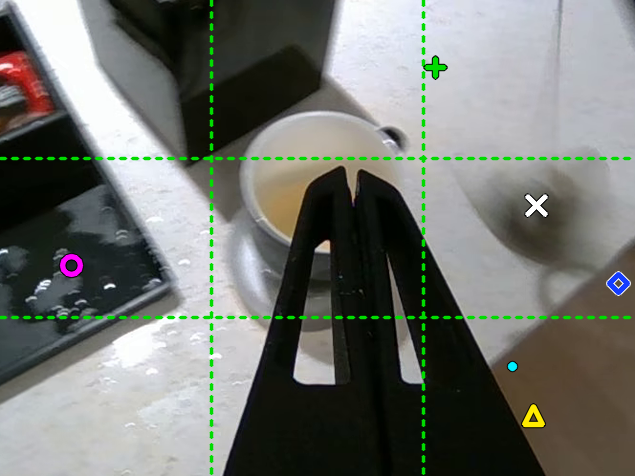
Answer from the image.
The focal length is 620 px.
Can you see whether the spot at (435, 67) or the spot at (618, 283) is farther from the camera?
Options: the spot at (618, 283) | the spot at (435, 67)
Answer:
the spot at (618, 283)
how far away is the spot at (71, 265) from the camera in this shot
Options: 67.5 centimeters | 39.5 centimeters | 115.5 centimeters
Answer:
39.5 centimeters
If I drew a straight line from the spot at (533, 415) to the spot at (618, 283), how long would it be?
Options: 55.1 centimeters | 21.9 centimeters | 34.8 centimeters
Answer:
34.8 centimeters
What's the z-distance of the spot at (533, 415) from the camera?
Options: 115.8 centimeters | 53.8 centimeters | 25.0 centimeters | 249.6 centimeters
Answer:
115.8 centimeters
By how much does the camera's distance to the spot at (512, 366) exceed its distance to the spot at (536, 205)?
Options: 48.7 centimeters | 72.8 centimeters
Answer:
72.8 centimeters
